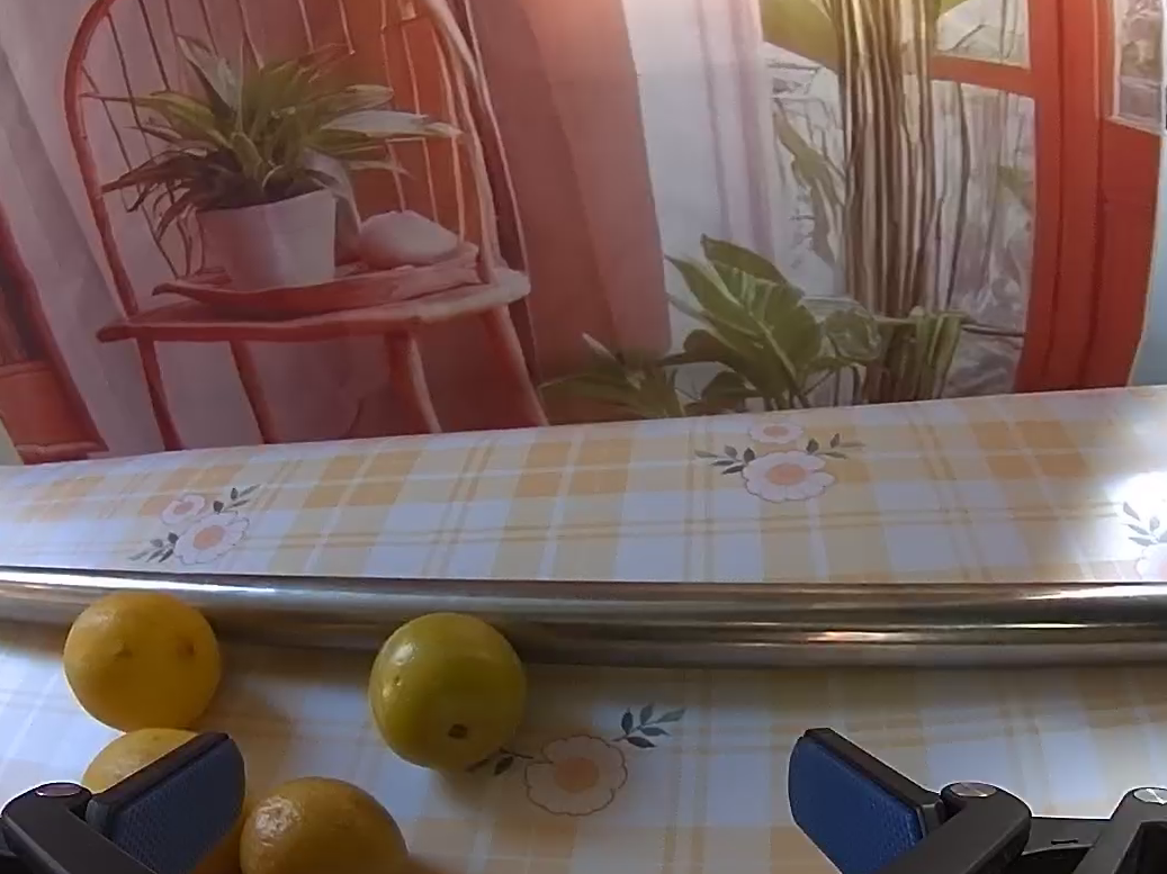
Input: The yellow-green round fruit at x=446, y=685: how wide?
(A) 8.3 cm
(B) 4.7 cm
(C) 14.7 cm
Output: B
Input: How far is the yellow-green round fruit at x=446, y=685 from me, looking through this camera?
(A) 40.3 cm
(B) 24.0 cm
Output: B
